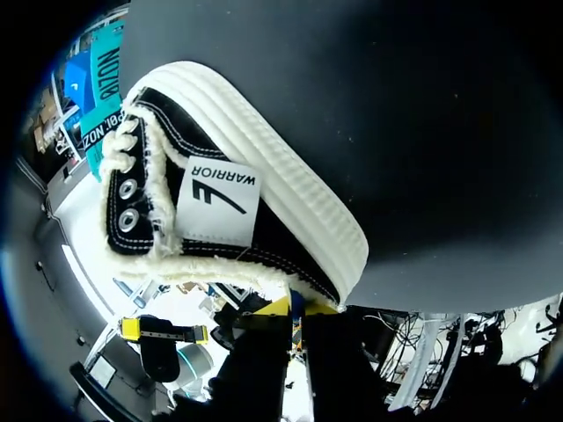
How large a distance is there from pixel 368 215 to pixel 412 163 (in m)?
0.040

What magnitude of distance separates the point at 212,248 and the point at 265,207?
0.030m

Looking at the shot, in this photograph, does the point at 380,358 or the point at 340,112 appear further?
the point at 380,358

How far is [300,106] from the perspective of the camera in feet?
0.248

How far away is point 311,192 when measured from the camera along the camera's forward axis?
89 millimetres

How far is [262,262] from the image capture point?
0.079 m

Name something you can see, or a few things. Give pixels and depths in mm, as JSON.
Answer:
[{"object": "shoe", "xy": [255, 220], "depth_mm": 80}]

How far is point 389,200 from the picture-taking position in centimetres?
8.2

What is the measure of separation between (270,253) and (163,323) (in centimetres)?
29.2

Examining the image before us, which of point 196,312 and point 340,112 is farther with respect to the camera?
point 196,312

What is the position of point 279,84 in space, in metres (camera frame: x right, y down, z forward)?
(-0.007, -0.069, 0.072)

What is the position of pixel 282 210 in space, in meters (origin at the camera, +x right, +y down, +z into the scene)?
(-0.005, -0.006, 0.084)

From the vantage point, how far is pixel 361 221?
0.333 feet

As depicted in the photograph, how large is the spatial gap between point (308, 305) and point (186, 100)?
13.1cm

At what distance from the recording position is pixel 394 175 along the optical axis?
2.84 inches

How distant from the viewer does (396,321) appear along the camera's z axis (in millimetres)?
883

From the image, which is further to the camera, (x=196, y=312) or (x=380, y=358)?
(x=196, y=312)

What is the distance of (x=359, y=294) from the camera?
15.3 centimetres
